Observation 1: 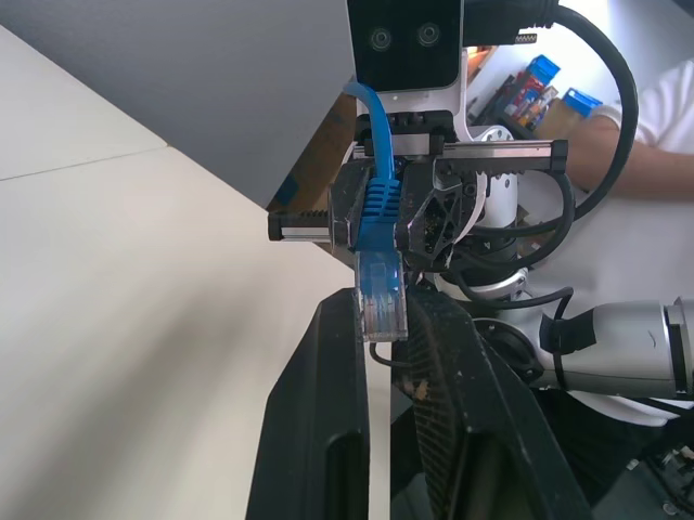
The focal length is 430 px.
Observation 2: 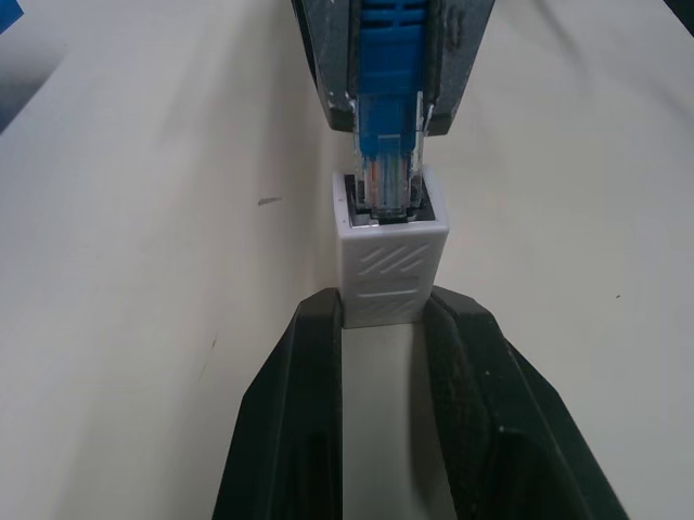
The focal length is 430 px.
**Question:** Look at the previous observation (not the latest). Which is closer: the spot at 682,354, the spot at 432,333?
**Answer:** the spot at 432,333

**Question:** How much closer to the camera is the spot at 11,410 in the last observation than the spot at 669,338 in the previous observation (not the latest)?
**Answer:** 18.4 centimetres

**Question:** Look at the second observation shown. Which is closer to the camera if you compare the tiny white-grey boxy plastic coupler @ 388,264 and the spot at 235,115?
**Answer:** the tiny white-grey boxy plastic coupler @ 388,264

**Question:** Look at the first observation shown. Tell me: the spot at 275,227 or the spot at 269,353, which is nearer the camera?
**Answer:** the spot at 275,227

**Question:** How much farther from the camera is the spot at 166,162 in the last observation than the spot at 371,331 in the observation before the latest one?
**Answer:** 4.3 centimetres

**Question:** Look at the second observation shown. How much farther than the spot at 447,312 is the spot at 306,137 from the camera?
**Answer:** roughly 6.4 centimetres

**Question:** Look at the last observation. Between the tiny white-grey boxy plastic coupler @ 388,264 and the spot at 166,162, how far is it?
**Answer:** roughly 9.2 centimetres

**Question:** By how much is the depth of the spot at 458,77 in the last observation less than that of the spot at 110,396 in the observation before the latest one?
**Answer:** 18.6 centimetres

